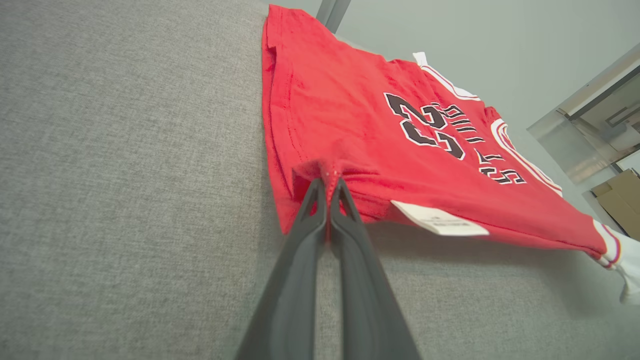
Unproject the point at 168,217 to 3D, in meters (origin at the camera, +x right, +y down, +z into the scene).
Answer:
(-0.080, 0.024, 0.127)

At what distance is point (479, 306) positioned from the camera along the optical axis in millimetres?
184

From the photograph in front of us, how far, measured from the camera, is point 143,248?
4.58 inches

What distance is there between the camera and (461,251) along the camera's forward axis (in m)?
0.202

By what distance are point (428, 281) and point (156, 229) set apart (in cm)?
17.8

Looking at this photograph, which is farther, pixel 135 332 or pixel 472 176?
pixel 472 176

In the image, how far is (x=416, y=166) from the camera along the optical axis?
0.214 meters

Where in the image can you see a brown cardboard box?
[622,197]

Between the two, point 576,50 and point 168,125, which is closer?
point 168,125

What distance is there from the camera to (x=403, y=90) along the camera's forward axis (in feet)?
1.071

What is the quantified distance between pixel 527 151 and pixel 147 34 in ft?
1.988

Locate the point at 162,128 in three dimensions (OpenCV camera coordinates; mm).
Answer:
(-98, -27, 151)

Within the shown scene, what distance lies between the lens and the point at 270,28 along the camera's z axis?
264mm

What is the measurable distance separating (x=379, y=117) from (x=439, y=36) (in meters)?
0.641

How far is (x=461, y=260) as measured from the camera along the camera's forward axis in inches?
7.77

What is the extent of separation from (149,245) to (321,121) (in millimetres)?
150

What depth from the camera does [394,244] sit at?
0.177m

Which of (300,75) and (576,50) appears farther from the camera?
(576,50)
